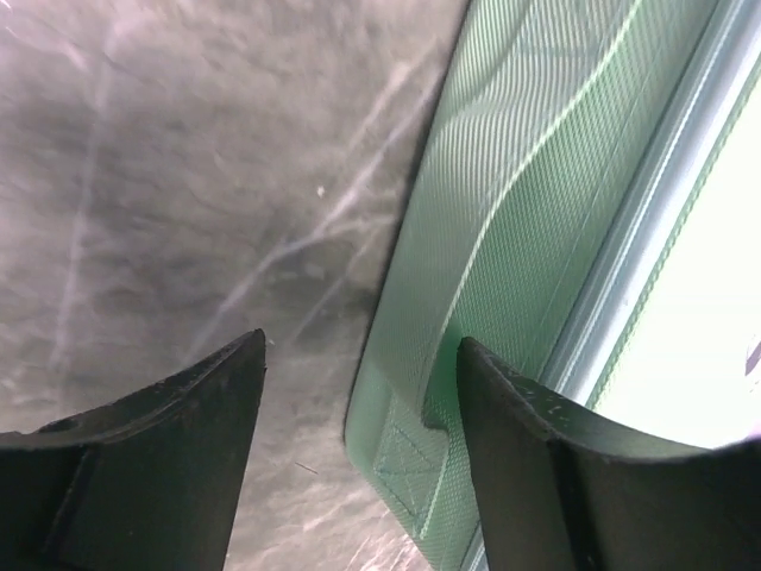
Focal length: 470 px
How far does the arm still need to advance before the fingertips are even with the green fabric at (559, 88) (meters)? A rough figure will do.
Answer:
0.04 m
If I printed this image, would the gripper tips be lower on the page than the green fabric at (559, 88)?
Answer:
yes
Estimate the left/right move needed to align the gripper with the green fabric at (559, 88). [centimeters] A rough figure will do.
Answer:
right 5 cm
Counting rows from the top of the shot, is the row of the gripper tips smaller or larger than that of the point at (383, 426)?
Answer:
smaller
